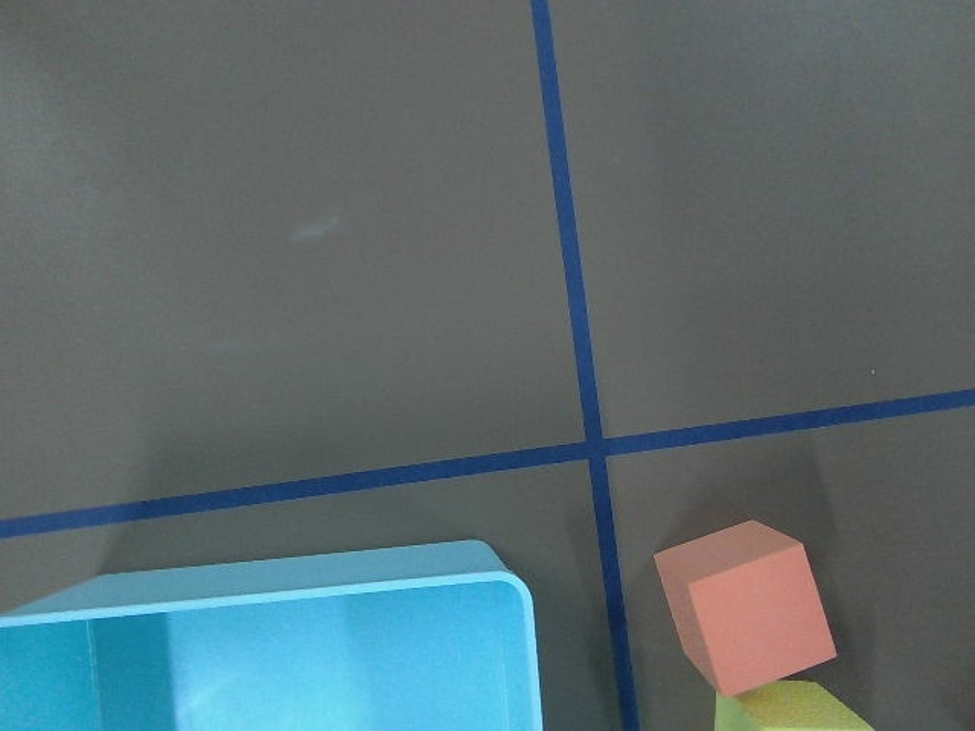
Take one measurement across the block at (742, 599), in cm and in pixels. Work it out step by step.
Physical size ≈ 8.2 cm
Edges: (720, 530), (770, 681)
Size in pixels = √((770 − 720)² + (681 − 530)²) = 159 px
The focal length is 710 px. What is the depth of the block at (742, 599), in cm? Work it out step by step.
Distance from the camera = focal length × physical size / size in pixels = 710 × 8.2 / 159 = 36.6 cm
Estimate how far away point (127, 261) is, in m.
0.395
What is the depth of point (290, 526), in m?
0.400
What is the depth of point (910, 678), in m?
0.422
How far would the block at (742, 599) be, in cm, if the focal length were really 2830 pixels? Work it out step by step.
Distance from the camera = focal length × physical size / size in pixels = 2830 × 8.2 / 159 = 145.9 cm
